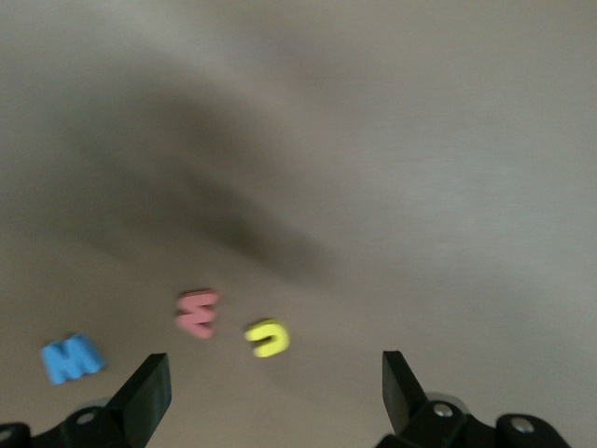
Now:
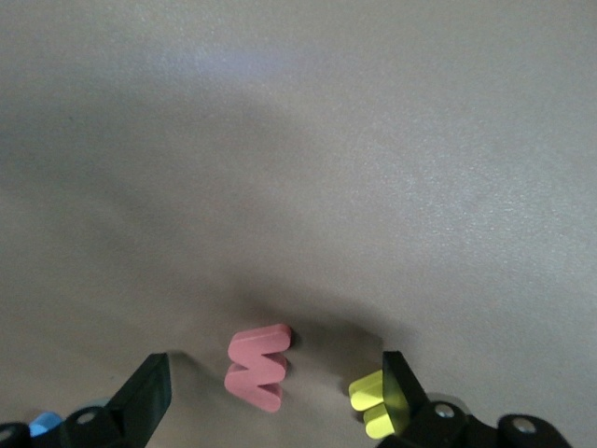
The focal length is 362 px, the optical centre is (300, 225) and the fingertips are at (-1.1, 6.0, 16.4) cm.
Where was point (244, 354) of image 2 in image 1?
[189, 305]
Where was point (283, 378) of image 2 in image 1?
[212, 319]
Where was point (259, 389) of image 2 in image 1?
[197, 325]
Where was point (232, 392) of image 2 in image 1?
[180, 326]
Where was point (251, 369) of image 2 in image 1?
[193, 313]
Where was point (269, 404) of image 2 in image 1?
[203, 334]
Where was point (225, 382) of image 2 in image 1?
[177, 320]
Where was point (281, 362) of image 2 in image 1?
[210, 310]
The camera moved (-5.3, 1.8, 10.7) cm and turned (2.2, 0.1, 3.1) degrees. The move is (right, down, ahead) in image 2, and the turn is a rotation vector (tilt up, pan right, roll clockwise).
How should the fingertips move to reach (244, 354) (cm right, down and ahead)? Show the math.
In image 1: (189, 305)
Lens distortion: small
Without the rotation = (189, 305) rotated by (-2.2, -0.1, -3.1) degrees = (192, 326)
Parallax in x = 192 - 244 = -52 px
Pixels from centre = 192 - 300 = -108 px
Depth = (focal length * move right - pixels from centre * move ahead) / parallax = (362 * (-5.3) - (-108) * 10.7) / (-52) = (-1918.6 - (-1155.6)) / (-52) = -763 / (-52) = 14.7 cm
Right of the camera = (x - centre x) * depth / focal length = (244 - 300) * 14.7 / 362 = -2.3 cm
Down from the camera = (y - centre y) * depth / focal length = (354 - 225) * 14.7 / 362 = 5.2 cm
Offset = (right, down, depth) - fingertips = (-2.3, 5.2, 14.7) - (-1.1, 6.0, 16.4) = (-1.2, -0.8, -1.7) cm
If I closed now, would that point be between the fingertips? yes
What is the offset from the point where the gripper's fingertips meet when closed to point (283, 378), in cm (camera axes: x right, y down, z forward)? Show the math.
In image 1: (212, 319)
Lens distortion: small
Without the rotation = (212, 319) rotated by (-2.2, -0.1, -3.1) degrees = (216, 339)
Parallax in x = 216 - 283 = -67 px
Pixels from centre = 216 - 300 = -84 px
Depth = (focal length * move right - pixels from centre * move ahead) / parallax = (362 * (-5.3) - (-84) * 10.7) / (-67) = (-1918.6 - (-898.8)) / (-67) = -1019.8 / (-67) = 15.2 cm
Right of the camera = (x - centre x) * depth / focal length = (283 - 300) * 15.2 / 362 = -0.7 cm
Down from the camera = (y - centre y) * depth / focal length = (378 - 225) * 15.2 / 362 = 6.4 cm
Offset = (right, down, depth) - fingertips = (-0.7, 6.4, 15.2) - (-1.1, 6.0, 16.4) = (0.4, 0.4, -1.2) cm
If I closed now, would that point be between the fingertips? yes
